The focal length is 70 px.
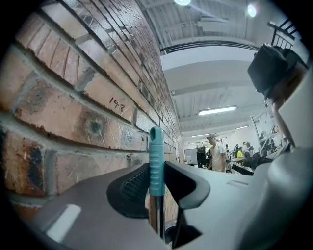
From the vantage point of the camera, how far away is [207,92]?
1.63 metres

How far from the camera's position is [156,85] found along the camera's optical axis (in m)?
0.42

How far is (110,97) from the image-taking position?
11.3 cm

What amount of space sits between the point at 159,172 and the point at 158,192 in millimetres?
31

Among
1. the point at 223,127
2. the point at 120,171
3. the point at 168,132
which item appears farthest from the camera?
the point at 223,127

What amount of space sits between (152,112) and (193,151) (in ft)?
12.46

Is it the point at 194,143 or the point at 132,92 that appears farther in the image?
the point at 194,143

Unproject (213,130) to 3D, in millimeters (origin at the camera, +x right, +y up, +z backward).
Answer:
(3243, -297, -3636)

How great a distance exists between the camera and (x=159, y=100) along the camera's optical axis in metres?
0.44

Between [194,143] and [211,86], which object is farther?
[194,143]

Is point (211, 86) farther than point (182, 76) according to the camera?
Yes

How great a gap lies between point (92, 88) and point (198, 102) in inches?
96.02

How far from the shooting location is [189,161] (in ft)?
10.52

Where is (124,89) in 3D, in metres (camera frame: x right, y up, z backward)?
(-0.073, 0.081, -0.151)

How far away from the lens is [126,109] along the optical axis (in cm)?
15.1

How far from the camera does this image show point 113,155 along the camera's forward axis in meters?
0.10

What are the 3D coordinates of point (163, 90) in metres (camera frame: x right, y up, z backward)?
(0.065, 0.317, -0.637)

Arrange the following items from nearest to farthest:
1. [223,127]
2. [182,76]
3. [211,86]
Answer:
[182,76]
[211,86]
[223,127]

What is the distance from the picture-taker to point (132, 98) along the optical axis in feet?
0.58

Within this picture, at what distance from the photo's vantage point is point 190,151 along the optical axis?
3.34 m

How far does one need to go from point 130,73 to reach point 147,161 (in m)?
0.26

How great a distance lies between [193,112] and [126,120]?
9.178 ft
